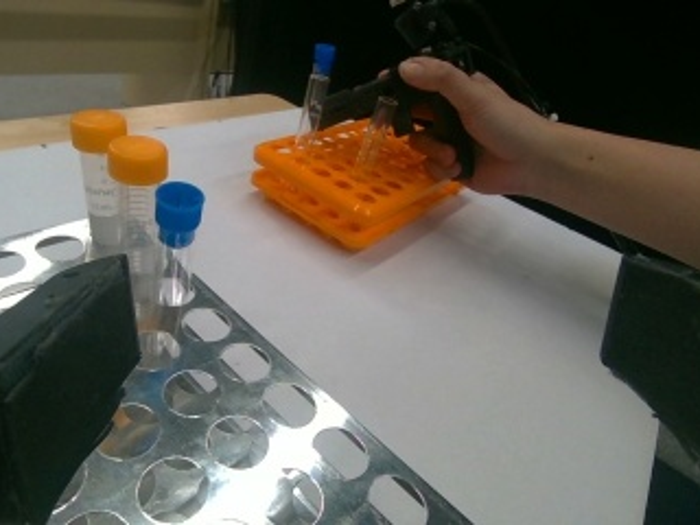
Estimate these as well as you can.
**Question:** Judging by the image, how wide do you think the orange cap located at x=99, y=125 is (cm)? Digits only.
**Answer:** 2.0

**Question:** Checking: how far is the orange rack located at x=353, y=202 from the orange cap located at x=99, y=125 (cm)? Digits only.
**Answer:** 20.9

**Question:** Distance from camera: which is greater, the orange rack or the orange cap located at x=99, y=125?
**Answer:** orange rack

